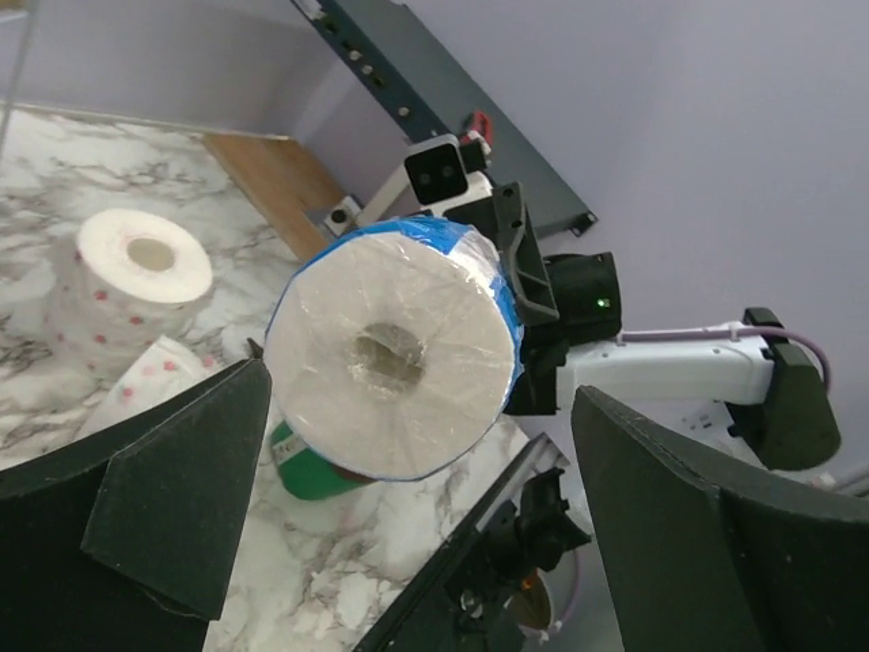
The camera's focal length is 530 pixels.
what's the forward distance to the roll at (x=394, y=338) from the fingertips along the approach axis
Measure in inches. Answer in a sentence.
Ignoring sideways offset, the roll at (x=394, y=338) is ahead of the fingertips along the gripper's pointing direction by 2.3in.
How far to the side of the end effector does the roll at (x=394, y=338) lie, in inches? Answer in a sentence.
Seen from the wrist camera, the roll at (x=394, y=338) is offset from the fingertips by 0.5in left.
